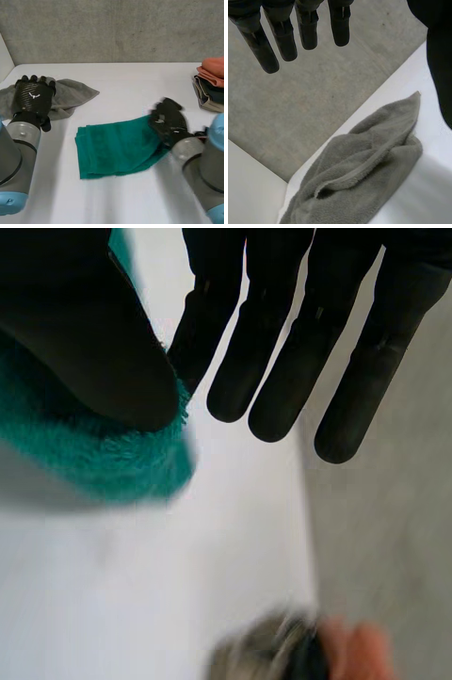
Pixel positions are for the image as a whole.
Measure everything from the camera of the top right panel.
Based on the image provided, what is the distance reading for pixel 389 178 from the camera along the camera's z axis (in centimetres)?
28.8

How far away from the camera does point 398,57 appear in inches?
27.77

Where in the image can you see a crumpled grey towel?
[359,176]

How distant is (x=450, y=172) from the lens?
236 mm

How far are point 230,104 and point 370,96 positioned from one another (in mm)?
492

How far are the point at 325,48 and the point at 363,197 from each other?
1.702 feet

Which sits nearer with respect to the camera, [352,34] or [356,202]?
[356,202]

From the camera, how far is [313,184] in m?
0.347

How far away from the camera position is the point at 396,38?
2.265ft

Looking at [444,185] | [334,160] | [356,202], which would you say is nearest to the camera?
[444,185]

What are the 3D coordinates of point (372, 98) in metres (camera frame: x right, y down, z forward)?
(0.118, -0.050, 0.682)

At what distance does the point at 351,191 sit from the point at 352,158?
2.25 inches

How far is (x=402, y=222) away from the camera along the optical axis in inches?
9.37

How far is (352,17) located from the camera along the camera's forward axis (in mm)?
655

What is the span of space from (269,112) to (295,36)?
273 millimetres

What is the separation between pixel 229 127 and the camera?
0.672 meters

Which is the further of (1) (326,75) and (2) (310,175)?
(1) (326,75)

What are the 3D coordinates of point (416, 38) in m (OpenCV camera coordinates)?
(0.285, -0.272, 0.700)
